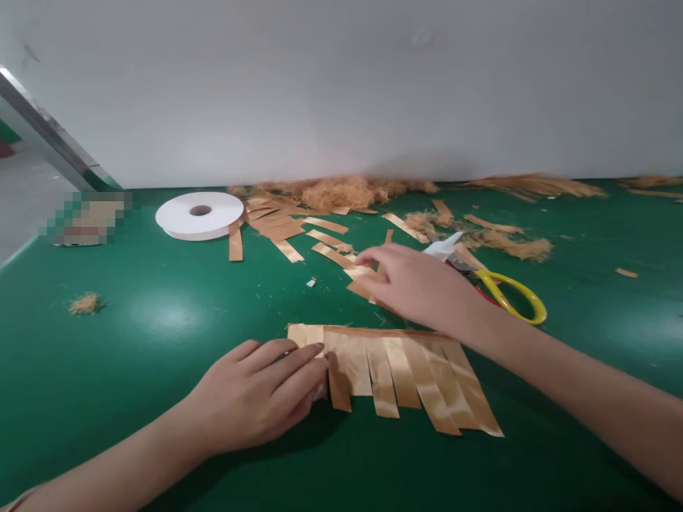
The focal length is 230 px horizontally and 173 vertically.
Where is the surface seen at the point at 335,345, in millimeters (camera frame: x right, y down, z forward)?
(-8, 129, 256)

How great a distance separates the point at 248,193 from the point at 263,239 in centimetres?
16.7

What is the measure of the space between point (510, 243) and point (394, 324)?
26.0cm

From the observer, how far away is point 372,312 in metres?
0.297

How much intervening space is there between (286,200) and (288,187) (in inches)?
1.67

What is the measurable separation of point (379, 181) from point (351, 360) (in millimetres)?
424

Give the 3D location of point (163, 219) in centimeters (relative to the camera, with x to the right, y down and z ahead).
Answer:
(-29.7, -8.4, 33.0)

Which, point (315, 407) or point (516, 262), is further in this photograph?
point (516, 262)

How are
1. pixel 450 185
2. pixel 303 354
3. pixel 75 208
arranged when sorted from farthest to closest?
pixel 450 185
pixel 75 208
pixel 303 354

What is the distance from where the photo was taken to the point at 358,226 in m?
0.415

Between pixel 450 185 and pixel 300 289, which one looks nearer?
pixel 300 289

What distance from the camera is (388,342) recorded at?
0.273 meters

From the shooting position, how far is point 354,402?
22.1 cm

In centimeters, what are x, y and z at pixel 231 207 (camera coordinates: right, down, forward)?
(-19.3, -11.6, 37.5)

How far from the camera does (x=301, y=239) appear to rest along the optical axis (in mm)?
373

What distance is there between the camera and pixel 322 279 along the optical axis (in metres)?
0.319

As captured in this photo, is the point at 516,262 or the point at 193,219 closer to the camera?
the point at 193,219

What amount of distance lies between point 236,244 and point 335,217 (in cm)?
18.8

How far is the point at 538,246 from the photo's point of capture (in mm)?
420

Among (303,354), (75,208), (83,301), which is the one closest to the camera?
(303,354)

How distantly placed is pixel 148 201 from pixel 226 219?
0.158 metres

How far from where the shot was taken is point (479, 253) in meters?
0.407

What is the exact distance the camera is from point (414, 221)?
16.84 inches
